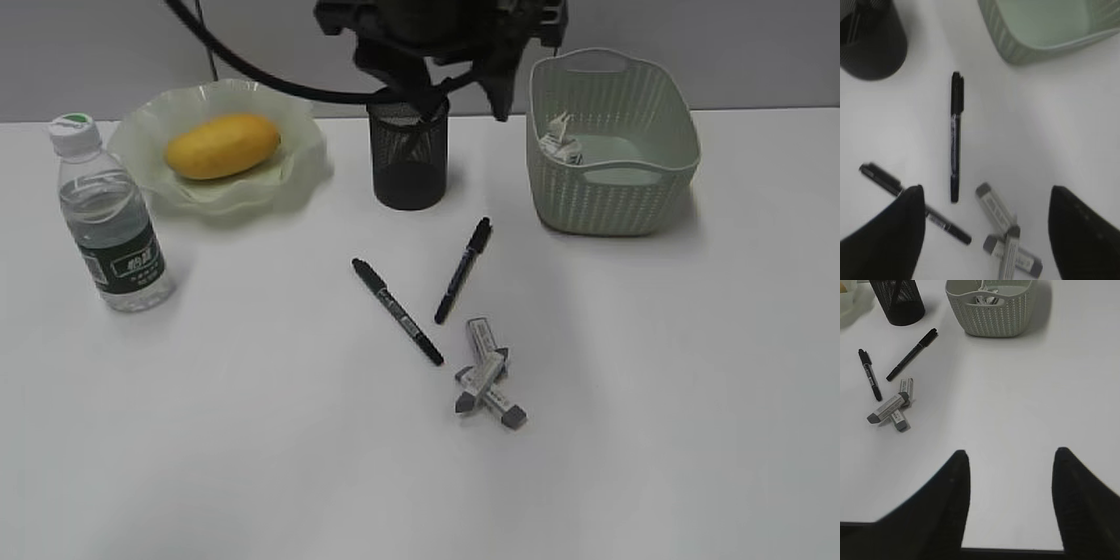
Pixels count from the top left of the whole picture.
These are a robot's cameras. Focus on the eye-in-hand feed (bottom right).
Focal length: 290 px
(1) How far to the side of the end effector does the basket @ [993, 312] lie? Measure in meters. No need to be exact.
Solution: I'd say 0.02 meters to the left.
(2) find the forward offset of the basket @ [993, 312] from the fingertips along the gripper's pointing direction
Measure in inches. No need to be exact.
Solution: About 16 inches along the axis.
